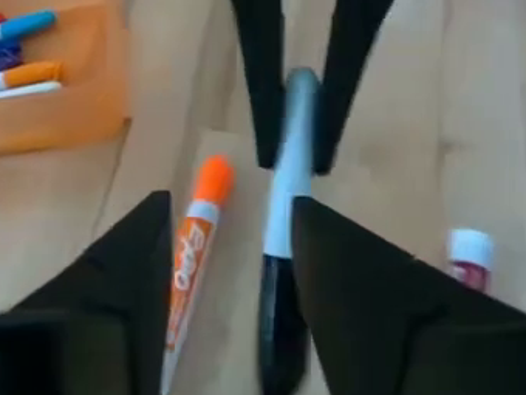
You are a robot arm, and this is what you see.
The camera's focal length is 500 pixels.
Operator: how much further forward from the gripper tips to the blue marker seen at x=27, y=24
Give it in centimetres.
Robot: about 24.7 centimetres
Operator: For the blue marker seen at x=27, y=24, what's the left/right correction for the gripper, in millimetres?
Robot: left: 123 millimetres
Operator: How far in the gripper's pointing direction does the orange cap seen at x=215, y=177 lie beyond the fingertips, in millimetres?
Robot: about 153 millimetres
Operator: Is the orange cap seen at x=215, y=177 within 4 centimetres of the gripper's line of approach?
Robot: no
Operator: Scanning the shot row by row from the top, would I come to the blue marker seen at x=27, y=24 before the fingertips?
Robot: yes
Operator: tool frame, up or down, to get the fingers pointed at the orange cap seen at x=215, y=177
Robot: down
